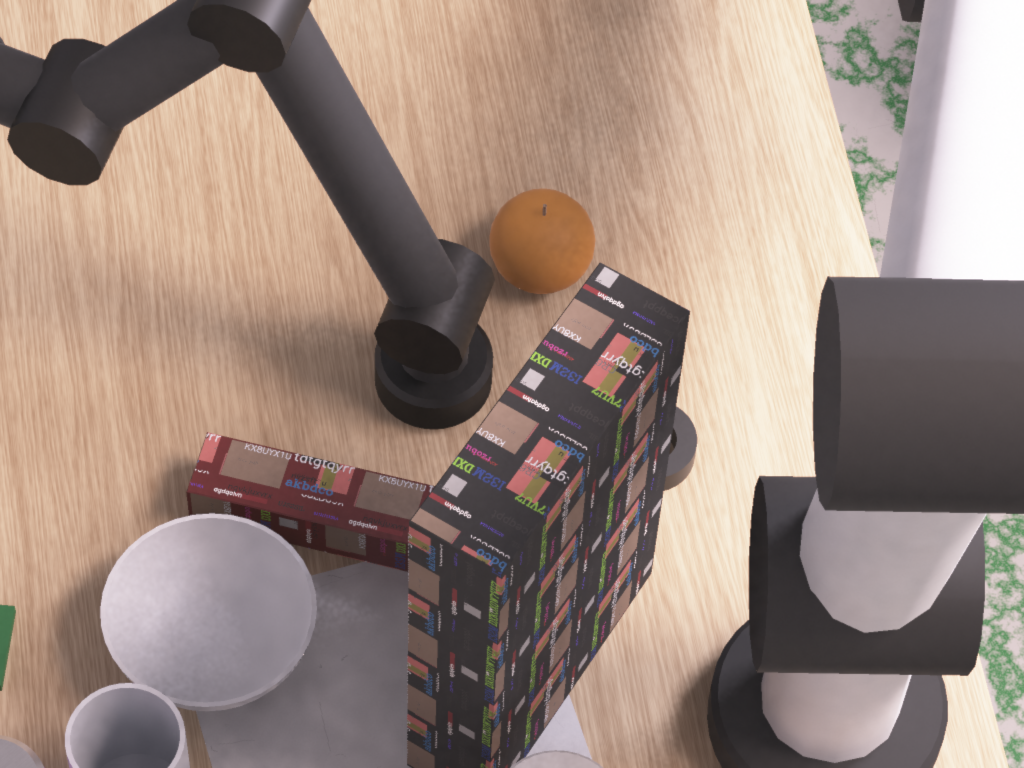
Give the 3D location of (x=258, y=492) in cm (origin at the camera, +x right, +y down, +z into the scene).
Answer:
(-15.7, 6.7, 202.0)

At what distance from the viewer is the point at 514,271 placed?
6.915 ft

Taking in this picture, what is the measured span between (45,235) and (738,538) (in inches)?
19.80

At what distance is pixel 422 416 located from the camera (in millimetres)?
2073

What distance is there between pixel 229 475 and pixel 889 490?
0.635 metres

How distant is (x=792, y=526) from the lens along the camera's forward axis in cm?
177.9

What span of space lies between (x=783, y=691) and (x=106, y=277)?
1.798ft

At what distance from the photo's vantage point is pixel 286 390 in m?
2.102

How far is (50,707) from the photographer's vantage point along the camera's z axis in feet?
6.506

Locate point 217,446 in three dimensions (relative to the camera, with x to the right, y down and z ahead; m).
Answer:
(-0.184, 0.039, 2.035)

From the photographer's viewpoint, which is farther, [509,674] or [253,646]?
[253,646]

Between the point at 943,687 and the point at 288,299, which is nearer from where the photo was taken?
the point at 943,687

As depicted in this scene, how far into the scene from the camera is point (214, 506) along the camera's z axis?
6.648 feet

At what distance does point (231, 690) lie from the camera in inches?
78.09

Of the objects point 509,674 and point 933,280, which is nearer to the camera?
point 933,280

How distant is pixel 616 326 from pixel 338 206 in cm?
24.1

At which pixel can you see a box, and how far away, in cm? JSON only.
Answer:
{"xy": [542, 528], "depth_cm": 171.6}

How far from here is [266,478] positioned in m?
2.025
